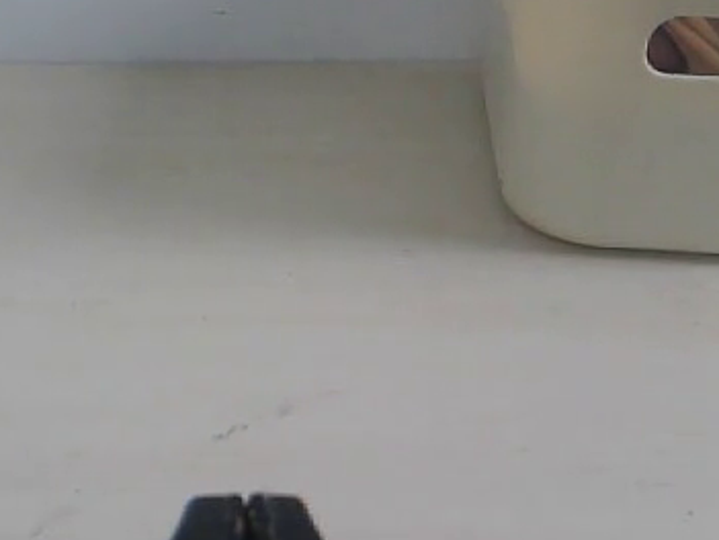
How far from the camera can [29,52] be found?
2.090 feet

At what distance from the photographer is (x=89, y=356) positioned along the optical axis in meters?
0.413

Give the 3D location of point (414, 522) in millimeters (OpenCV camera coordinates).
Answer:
(19, 87, 351)

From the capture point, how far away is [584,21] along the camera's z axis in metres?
0.433

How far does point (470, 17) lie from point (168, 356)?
0.350 m

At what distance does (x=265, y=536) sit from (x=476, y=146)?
503mm

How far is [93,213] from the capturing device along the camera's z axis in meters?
0.508

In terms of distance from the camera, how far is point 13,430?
0.374m

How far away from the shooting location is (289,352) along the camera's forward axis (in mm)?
424

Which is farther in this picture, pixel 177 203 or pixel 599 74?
pixel 177 203

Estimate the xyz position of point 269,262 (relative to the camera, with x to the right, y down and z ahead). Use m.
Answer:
(-0.043, -0.003, 0.480)

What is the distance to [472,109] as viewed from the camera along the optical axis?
0.628m

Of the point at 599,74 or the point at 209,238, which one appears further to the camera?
the point at 209,238

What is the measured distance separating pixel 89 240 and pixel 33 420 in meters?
0.130

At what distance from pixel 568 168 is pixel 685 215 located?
0.057m

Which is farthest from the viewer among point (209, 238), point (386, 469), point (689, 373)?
point (209, 238)

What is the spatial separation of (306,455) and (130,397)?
7.6 centimetres

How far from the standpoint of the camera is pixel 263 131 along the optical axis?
593mm

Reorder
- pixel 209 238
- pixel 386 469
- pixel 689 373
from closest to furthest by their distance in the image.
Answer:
pixel 386 469, pixel 689 373, pixel 209 238

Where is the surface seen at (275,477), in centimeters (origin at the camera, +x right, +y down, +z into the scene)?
(-3.0, 7.6, 36.3)

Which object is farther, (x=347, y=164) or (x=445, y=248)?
(x=347, y=164)

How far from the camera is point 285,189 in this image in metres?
0.538

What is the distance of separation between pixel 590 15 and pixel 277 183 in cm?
18.6
